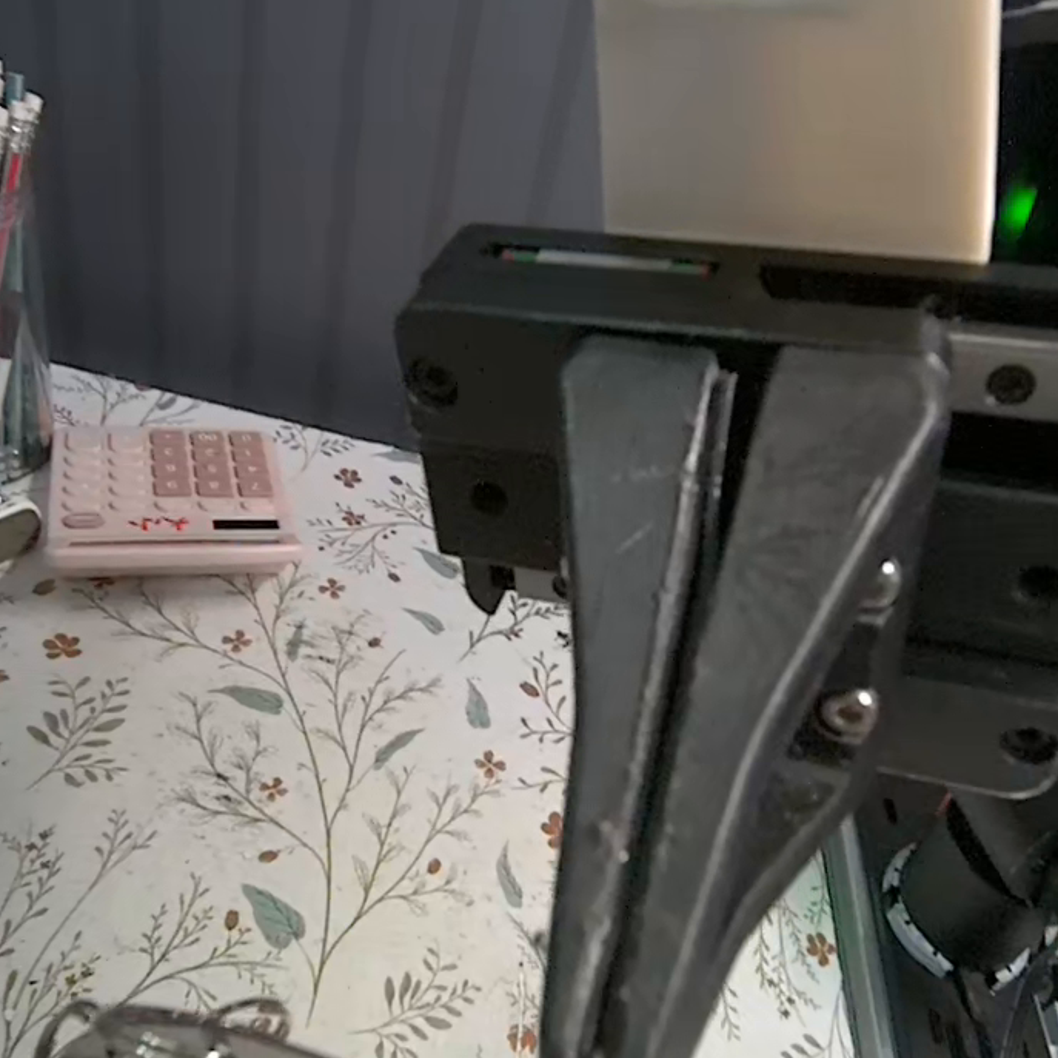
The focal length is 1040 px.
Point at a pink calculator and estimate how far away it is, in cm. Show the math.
Pixel: (167, 502)
Edges: (46, 502), (288, 502)
Apparent size = 288 - 46 = 242 px
True size ~ 12.0 cm
Distance = focal length * true size / apparent size = 1040 * 12.0 / 242 = 51.6 cm
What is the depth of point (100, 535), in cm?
51.1
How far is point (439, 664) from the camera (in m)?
0.546
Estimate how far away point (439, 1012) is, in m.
0.416
